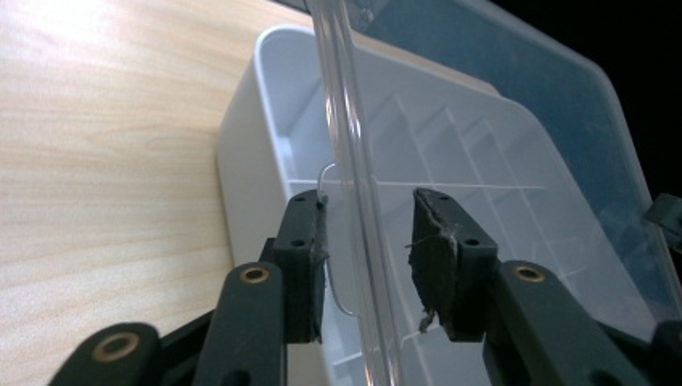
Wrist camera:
Input: How far is the spot at [31, 344] from where the picture was taken?
1) 6.1 cm
2) 13.0 cm
Output: 2
Input: Depth of the spot at [66, 98] from the viewer?
1) 17.5 cm
2) 31.6 cm
3) 57.0 cm
Output: 1
Input: the spot at [179, 225] or the spot at [298, 160] nearer to camera
1) the spot at [179, 225]
2) the spot at [298, 160]
Output: 1
Input: hey which is further back, the spot at [250, 303] or the spot at [5, 153]
1) the spot at [5, 153]
2) the spot at [250, 303]
Output: 1
